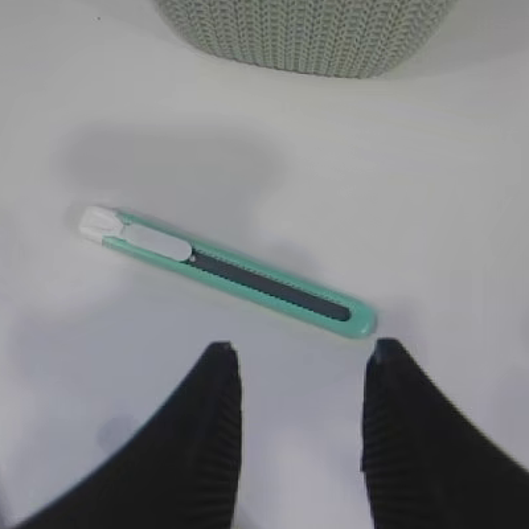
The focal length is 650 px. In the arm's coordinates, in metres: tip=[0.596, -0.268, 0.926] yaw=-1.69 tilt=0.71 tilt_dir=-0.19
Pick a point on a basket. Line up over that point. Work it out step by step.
Basket: pixel (303, 11)
Where the gripper would land: (271, 388)
Gap right in the image ≈ 0.011 m
Gap up in the image ≈ 0.141 m
Image right, in the arm's axes = (cos(yaw), sin(yaw)) = (cos(-1.69), sin(-1.69)) = (-0.119, -0.993)
Image up, in the arm's axes = (-sin(yaw), cos(yaw)) = (0.993, -0.119)
Move = gap right × image right + gap up × image up = 0.011 × (-0.119, -0.993) + 0.141 × (0.993, -0.119) = (0.139, -0.028) m
New position = tip + move = (0.596, -0.268) + (0.139, -0.028) = (0.735, -0.296) m
Length of the move = √(0.139² + (-0.028)²) = 0.142 m
Already lined up (within 0.02 m)? 0.142 ≥ 0.02, so no
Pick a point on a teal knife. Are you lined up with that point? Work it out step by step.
Teal knife: pixel (230, 273)
Where the gripper would land: (271, 388)
Gap right in the image ≈ -0.017 m
Gap up in the image ≈ 0.046 m
Image right, in the arm's axes = (cos(yaw), sin(yaw)) = (cos(-1.69), sin(-1.69)) = (-0.119, -0.993)
Image up, in the arm's axes = (-sin(yaw), cos(yaw)) = (0.993, -0.119)
Move = gap right × image right + gap up × image up = -0.017 × (-0.119, -0.993) + 0.046 × (0.993, -0.119) = (0.048, 0.011) m
New position = tip + move = (0.596, -0.268) + (0.048, 0.011) = (0.644, -0.257) m
Length of the move = √(0.048² + 0.011²) = 0.049 m
Lined up (within 0.02 m)? 0.049 ≥ 0.02, so no
